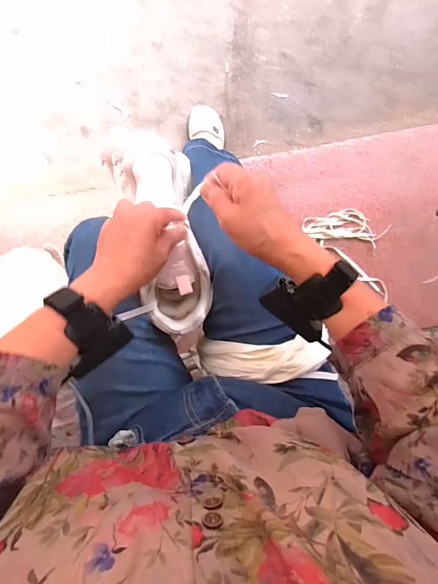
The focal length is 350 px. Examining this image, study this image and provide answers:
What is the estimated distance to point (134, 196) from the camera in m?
0.47

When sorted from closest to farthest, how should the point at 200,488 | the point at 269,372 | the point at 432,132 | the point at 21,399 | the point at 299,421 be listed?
the point at 200,488 → the point at 21,399 → the point at 299,421 → the point at 269,372 → the point at 432,132

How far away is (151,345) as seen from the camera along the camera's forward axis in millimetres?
452

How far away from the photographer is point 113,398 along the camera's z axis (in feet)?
1.41

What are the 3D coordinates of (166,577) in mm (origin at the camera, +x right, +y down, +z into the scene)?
(-26, 142, 174)

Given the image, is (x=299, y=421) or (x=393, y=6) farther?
(x=393, y=6)

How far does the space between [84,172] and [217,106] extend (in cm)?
37.3

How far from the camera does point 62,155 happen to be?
0.88 meters

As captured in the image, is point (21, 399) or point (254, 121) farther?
point (254, 121)

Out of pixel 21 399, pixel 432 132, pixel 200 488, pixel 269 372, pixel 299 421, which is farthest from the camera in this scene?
pixel 432 132

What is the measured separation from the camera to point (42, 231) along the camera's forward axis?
871 mm

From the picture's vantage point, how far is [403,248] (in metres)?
0.89

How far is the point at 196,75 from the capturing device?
886mm

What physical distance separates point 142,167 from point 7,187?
629 mm

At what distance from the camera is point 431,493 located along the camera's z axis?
224 millimetres

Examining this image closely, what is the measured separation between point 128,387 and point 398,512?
0.32 m

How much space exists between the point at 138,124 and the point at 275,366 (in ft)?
2.45

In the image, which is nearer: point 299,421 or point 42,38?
point 299,421

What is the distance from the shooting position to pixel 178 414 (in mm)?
357

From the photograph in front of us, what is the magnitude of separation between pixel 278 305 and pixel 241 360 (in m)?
0.13

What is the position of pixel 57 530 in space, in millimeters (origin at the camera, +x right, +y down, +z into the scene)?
(-91, 135, 198)

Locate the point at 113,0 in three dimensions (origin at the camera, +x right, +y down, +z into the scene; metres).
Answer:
(-0.275, -0.759, 0.909)

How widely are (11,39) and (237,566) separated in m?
1.21
